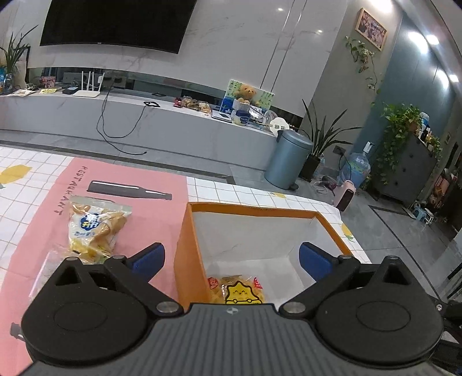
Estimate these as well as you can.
**Question:** Would a ruler show the bin located at (294, 146) as wider than 14 cm? Answer in JSON.
**Answer:** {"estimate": true}

**Question:** Hey, which is nearer the camera, the orange-rimmed box or the bin located at (294, 146)? Answer in JSON.
**Answer:** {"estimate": "orange-rimmed box"}

**Question:** What's the as-the-crow-flies distance from the bin located at (294, 146) to the yellow waffle snack pack located at (95, 221) in centimeters? Answer in JSON.
**Answer:** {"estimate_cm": 131.3}

